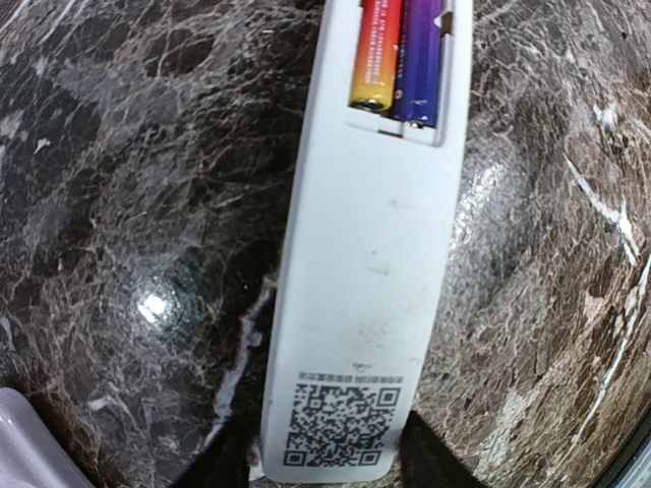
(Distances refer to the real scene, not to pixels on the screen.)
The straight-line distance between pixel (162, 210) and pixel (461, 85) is 8cm.
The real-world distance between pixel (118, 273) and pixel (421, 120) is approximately 9cm.
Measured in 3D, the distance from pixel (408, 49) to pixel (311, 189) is 4cm.
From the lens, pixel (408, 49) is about 7cm away.
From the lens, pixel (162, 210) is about 8cm away.
